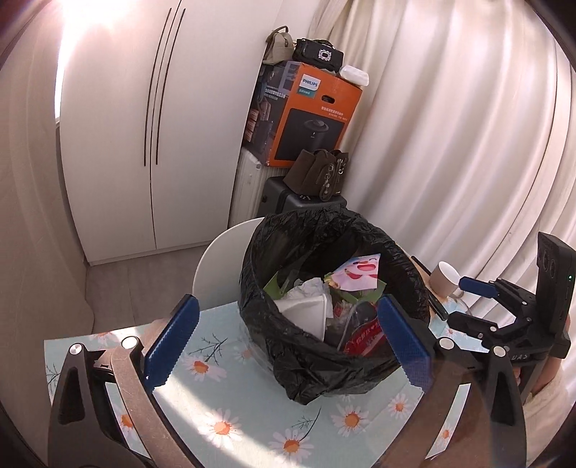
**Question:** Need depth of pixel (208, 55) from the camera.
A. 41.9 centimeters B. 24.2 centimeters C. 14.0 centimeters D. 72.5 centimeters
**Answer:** D

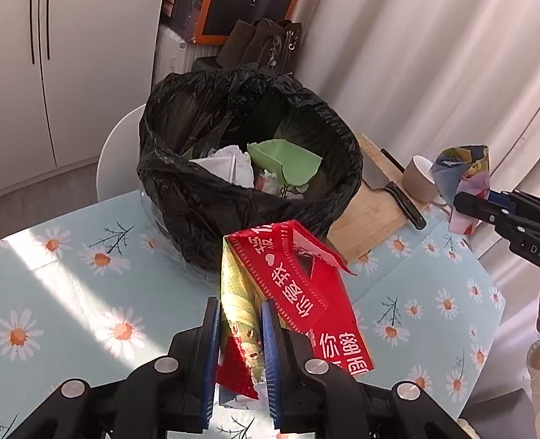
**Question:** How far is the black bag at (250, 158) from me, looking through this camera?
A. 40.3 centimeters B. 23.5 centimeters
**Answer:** A

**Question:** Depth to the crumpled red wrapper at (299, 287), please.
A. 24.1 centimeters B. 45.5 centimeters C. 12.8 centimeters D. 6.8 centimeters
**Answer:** C

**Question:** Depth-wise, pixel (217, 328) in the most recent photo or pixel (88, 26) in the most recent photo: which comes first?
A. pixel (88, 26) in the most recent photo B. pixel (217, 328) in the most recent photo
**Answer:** B

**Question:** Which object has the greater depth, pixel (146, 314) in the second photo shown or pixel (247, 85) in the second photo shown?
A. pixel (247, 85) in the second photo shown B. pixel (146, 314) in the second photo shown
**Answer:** A

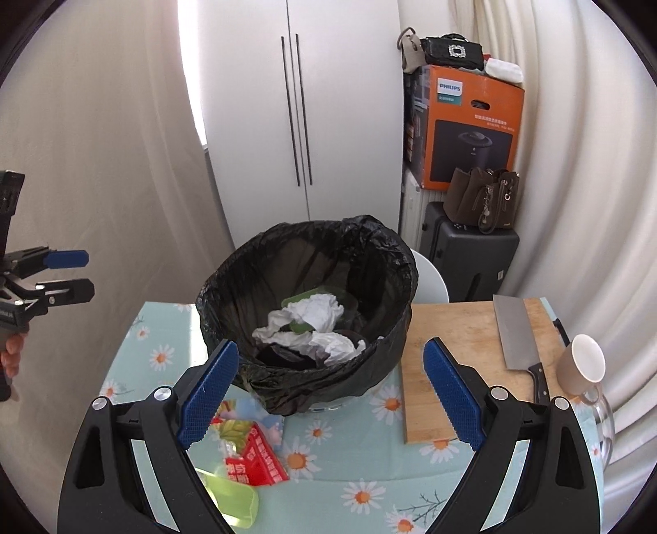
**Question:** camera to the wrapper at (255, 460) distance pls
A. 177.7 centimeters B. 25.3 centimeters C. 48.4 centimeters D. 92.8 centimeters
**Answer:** B

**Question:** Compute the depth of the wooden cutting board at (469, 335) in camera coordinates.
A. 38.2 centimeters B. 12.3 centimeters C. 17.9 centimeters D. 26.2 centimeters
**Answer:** A

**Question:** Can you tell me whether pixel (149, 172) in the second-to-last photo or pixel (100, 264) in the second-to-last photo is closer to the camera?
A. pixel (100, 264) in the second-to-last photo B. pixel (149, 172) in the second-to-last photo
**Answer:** B

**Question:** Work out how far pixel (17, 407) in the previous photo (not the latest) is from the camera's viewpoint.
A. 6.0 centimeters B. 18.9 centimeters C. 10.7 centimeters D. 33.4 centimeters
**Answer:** B

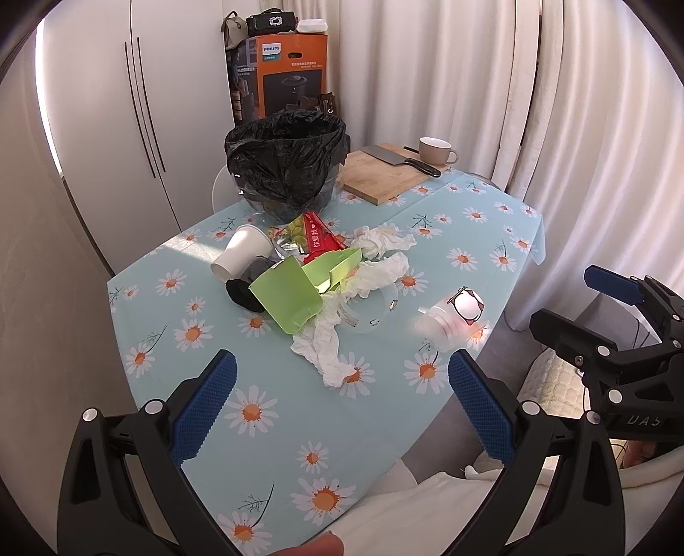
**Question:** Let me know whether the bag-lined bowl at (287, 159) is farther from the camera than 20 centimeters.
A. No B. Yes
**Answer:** B

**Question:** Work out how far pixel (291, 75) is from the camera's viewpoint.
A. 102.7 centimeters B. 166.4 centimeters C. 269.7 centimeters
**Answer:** A

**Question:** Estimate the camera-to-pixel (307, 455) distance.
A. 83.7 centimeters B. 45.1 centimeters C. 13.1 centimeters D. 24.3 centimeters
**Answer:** D

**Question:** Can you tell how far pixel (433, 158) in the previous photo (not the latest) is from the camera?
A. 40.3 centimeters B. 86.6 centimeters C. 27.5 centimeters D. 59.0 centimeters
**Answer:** B

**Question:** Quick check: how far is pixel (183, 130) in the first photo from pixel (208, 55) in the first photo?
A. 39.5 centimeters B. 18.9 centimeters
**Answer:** A

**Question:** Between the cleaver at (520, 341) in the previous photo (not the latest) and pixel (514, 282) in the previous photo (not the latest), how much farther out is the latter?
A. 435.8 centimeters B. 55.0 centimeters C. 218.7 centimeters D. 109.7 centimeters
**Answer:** B

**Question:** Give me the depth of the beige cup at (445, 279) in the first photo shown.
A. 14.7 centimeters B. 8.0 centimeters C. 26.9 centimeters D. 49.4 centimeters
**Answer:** D

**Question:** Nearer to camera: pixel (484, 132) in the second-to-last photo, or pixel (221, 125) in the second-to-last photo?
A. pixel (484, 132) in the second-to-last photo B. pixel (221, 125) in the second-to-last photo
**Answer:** A

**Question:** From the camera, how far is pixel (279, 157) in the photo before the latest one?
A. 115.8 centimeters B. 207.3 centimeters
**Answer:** A

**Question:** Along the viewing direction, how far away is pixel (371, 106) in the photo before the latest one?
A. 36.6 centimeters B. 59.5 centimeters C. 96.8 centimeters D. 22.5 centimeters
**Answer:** C

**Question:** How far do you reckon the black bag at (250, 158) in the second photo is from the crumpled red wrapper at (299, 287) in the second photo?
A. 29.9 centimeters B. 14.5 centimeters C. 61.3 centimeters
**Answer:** A

